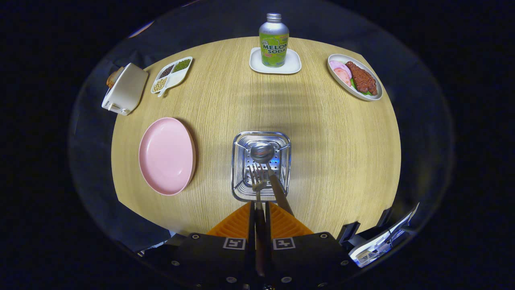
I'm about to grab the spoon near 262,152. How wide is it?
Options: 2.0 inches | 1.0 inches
2.0 inches
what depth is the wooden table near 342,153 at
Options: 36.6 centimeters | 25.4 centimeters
25.4 centimeters
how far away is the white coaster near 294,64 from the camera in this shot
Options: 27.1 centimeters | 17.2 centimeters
27.1 centimeters
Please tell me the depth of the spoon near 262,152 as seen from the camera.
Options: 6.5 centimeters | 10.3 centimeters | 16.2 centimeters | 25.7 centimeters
25.7 centimeters
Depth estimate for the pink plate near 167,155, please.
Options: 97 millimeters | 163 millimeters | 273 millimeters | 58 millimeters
273 millimeters
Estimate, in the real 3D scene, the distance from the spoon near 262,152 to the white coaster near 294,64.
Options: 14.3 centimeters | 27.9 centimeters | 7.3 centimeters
27.9 centimeters
